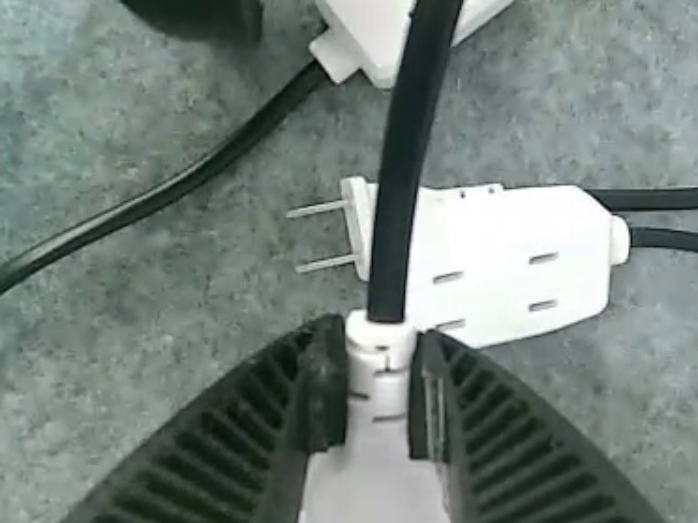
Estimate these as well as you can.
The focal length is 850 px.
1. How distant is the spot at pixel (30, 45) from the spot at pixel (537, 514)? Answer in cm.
It's about 17 centimeters.
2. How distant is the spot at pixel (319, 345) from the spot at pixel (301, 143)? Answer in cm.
It's about 10 centimeters.
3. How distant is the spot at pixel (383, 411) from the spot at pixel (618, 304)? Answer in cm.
It's about 11 centimeters.
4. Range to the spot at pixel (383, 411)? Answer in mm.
The camera is 129 millimeters from the spot at pixel (383, 411).
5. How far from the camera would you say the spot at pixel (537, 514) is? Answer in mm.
Roughly 93 millimeters.
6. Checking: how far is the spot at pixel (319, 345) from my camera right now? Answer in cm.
Looks like 12 centimeters.
